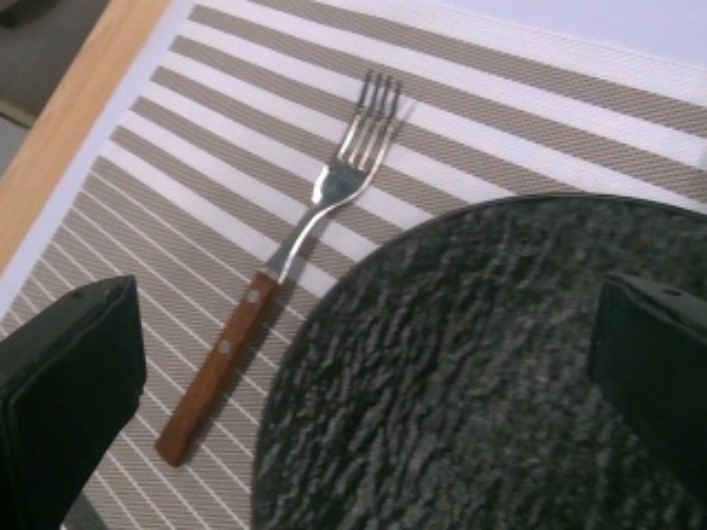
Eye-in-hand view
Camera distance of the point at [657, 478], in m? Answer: 0.155 meters.
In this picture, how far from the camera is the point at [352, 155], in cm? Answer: 22.9 centimeters.
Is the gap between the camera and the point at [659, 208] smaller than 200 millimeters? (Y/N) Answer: Y.
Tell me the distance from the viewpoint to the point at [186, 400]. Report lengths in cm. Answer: 21.5 centimeters.
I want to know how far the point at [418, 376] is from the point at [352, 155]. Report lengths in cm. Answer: 10.8 centimeters.
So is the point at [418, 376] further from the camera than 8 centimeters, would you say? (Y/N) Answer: Y.
